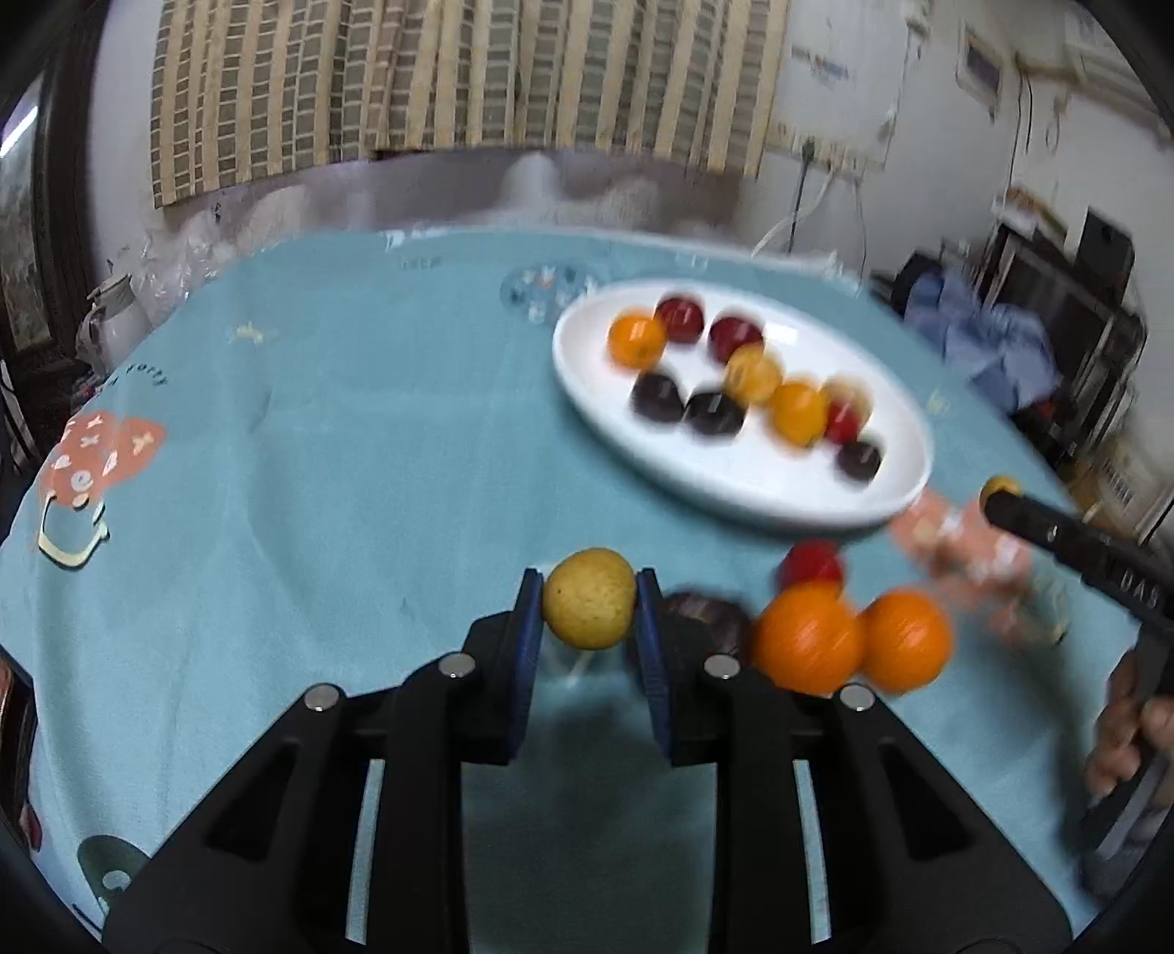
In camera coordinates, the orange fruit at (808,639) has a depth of 13.3 cm.
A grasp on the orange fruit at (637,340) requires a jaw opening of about 3.6 cm.
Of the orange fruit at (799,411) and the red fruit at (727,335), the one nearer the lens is the orange fruit.
